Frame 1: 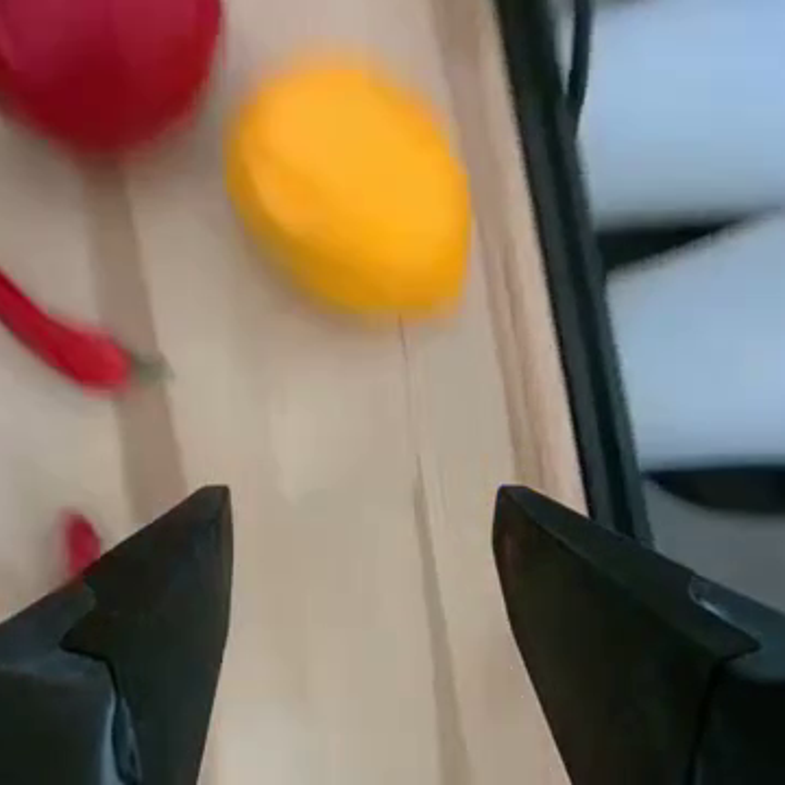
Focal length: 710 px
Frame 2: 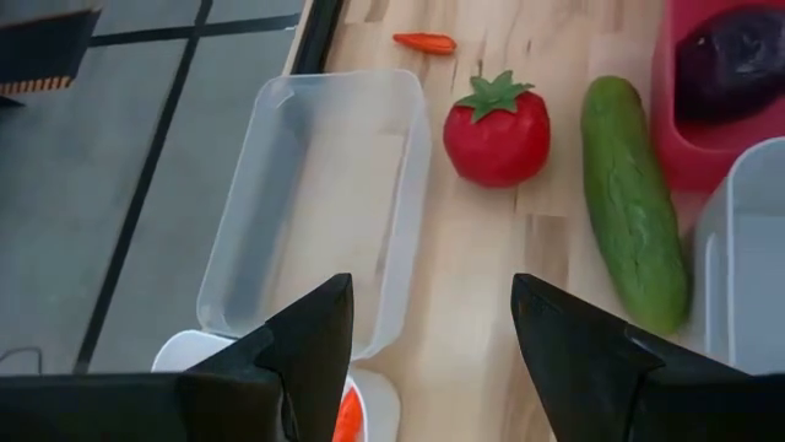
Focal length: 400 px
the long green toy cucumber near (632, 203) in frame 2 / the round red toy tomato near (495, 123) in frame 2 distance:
87 millimetres
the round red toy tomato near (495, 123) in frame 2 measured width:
63 millimetres
